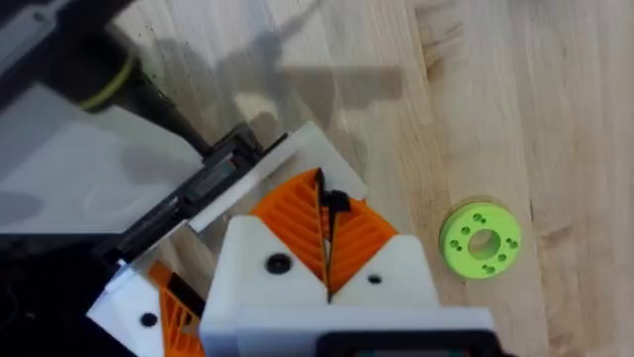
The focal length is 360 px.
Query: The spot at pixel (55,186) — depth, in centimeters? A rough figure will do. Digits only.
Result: 14
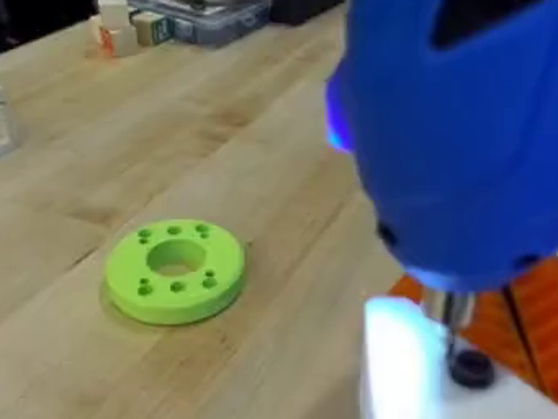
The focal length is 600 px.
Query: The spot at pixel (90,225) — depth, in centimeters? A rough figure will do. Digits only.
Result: 46
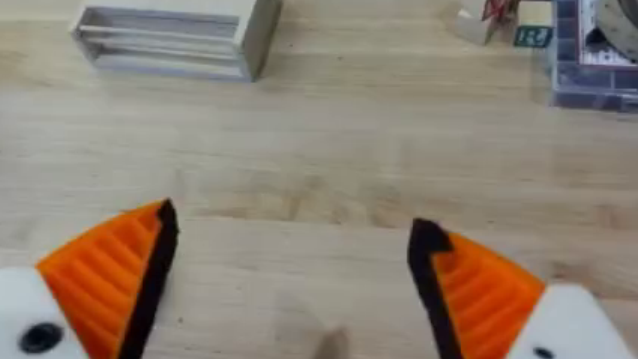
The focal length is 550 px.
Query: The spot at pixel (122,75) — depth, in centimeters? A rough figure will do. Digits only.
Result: 57
